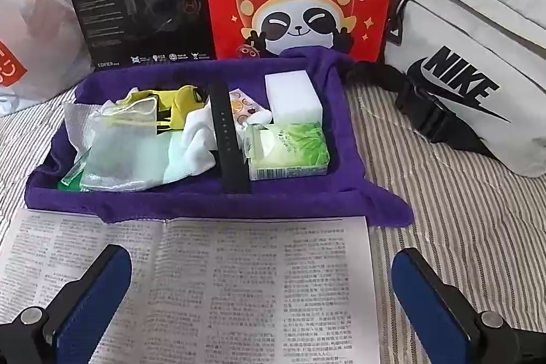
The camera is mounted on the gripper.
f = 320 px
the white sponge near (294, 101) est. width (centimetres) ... 5.2
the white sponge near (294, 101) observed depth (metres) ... 0.332
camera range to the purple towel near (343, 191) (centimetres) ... 26.1
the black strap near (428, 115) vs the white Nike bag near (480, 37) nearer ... white Nike bag
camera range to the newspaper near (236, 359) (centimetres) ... 20.2
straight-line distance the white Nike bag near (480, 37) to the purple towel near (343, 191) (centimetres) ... 22.9
